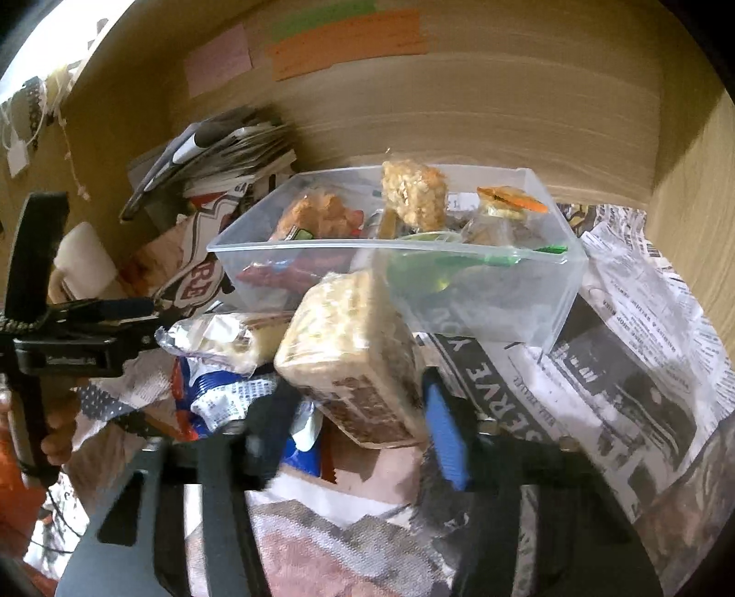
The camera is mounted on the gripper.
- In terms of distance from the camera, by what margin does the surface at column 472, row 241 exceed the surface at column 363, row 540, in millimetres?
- 71 mm
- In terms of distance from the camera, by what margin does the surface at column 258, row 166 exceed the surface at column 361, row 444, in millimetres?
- 177 mm
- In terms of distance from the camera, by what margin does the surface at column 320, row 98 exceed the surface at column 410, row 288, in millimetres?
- 132 mm
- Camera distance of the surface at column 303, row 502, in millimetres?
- 115 mm
